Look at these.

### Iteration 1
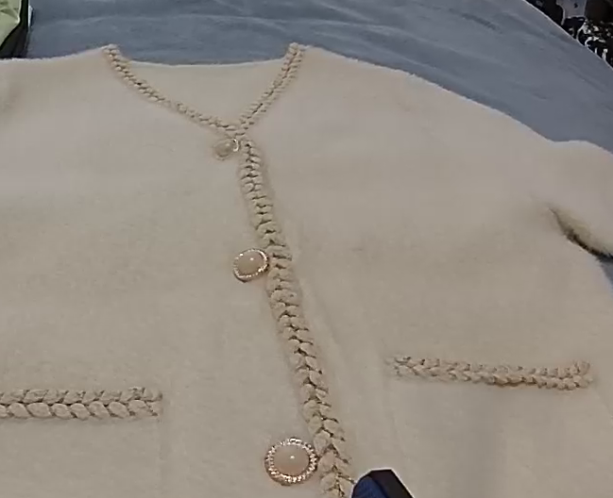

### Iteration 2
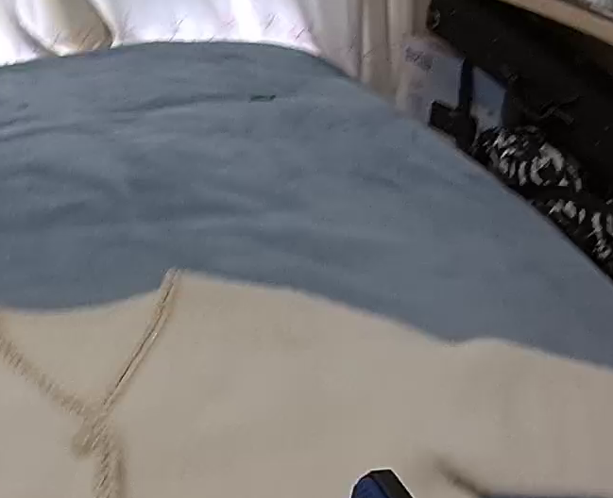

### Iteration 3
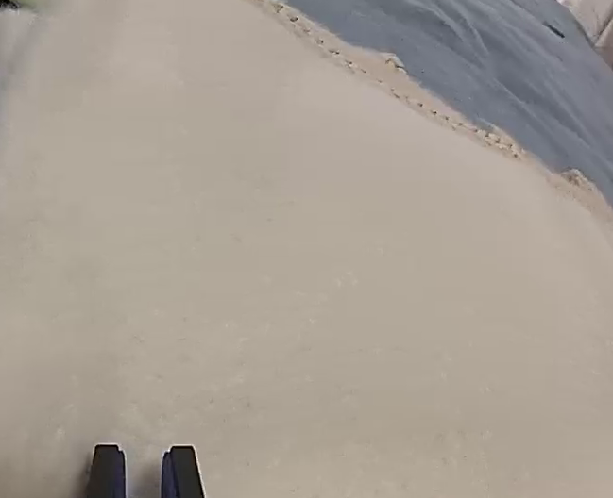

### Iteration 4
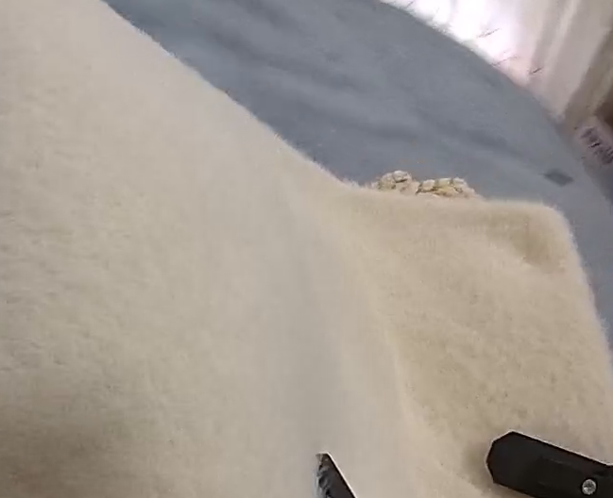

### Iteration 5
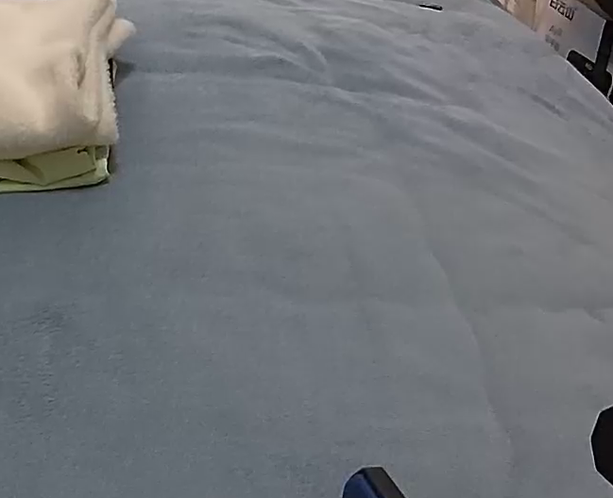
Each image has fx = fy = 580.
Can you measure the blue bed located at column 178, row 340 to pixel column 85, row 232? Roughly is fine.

130 mm

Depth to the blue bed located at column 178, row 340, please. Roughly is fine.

374 mm

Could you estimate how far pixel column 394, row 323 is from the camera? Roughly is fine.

425 mm

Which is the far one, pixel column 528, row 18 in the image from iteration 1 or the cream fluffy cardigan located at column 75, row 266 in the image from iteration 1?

Pixel column 528, row 18 in the image from iteration 1

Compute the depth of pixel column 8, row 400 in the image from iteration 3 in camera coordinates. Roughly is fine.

104 mm

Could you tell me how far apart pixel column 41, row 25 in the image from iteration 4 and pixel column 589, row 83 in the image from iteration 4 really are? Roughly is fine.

1408 mm

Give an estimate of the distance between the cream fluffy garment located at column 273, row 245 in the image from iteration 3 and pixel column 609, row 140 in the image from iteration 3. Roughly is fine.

580 mm

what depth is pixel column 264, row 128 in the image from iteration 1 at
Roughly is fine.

465 mm

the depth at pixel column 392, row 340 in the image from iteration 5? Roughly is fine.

412 mm

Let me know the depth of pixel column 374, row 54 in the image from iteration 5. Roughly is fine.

772 mm

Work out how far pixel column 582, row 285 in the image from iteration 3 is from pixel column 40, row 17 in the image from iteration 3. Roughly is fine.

263 mm

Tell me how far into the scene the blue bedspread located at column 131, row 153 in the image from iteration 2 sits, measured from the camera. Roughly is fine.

786 mm

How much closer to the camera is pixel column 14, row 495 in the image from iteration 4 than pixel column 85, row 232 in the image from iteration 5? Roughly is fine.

365 mm

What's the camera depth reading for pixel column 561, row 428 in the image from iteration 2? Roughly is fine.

456 mm

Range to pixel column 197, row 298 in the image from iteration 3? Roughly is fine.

147 mm

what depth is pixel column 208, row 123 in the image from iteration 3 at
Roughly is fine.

190 mm

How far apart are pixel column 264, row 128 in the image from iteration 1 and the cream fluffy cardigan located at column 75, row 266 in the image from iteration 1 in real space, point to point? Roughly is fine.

209 mm

